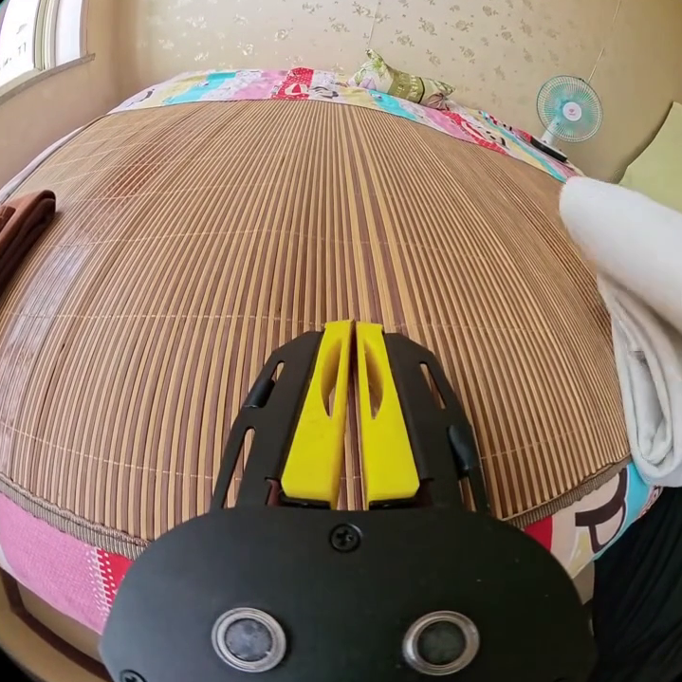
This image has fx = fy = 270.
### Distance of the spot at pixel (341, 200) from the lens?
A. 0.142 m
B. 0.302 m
B

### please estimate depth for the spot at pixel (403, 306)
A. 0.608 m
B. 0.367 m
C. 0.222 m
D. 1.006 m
C

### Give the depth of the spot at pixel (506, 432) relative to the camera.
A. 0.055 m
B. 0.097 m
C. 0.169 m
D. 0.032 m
C

